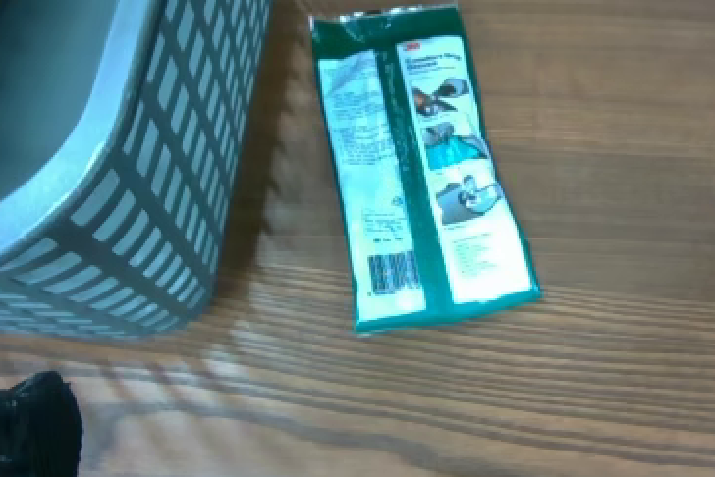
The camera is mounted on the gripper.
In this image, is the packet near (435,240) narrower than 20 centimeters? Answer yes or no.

Yes

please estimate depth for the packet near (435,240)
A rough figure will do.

About 48 centimeters

